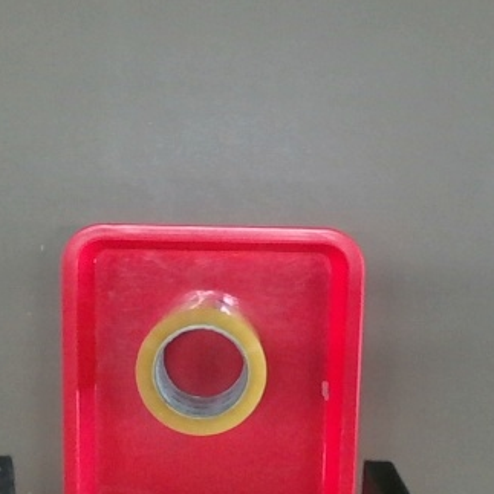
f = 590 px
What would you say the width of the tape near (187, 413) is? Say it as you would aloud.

eleven centimetres

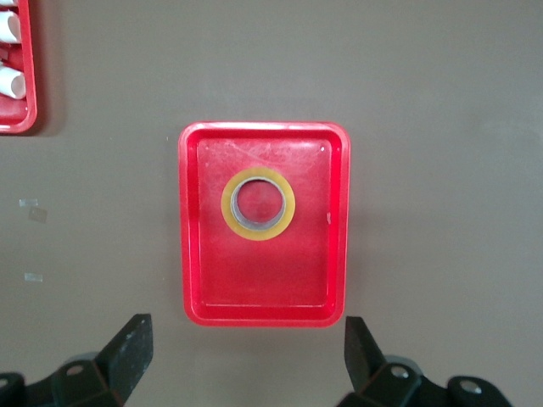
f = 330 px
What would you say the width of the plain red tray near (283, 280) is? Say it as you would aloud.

twenty-seven centimetres

